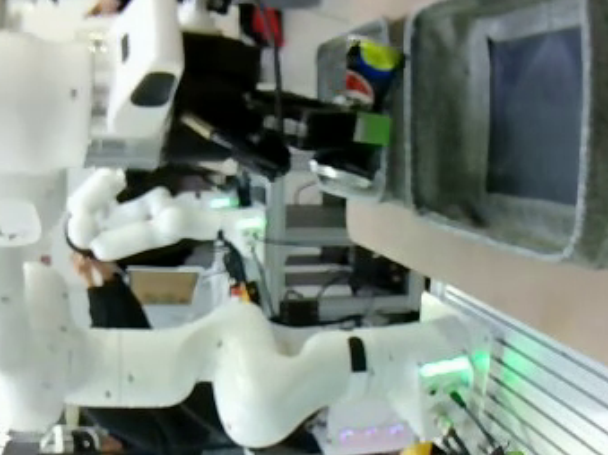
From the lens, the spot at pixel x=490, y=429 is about 91.6 cm away.
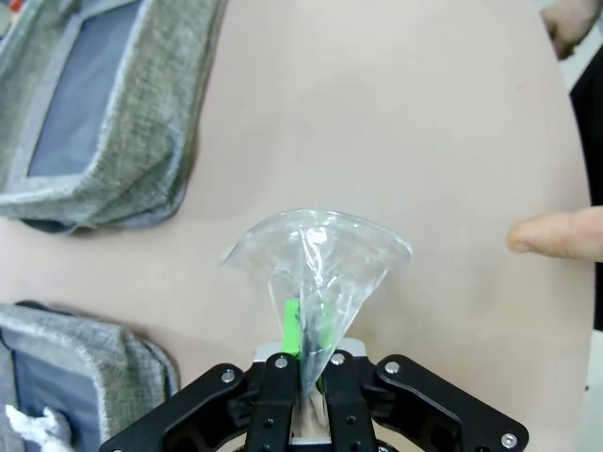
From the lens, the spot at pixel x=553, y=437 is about 14.8 cm away.
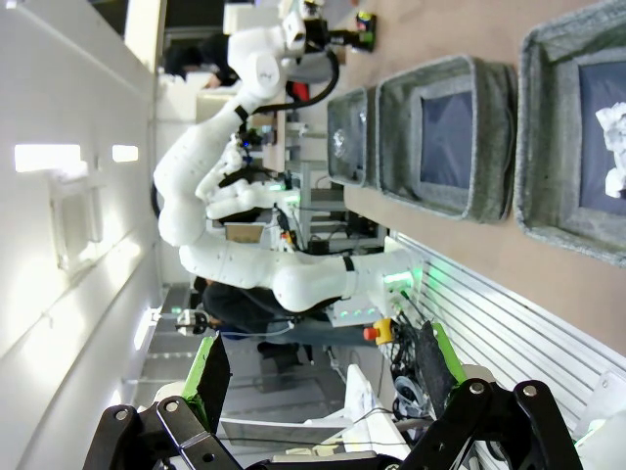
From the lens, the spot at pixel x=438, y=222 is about 61.9 cm away.
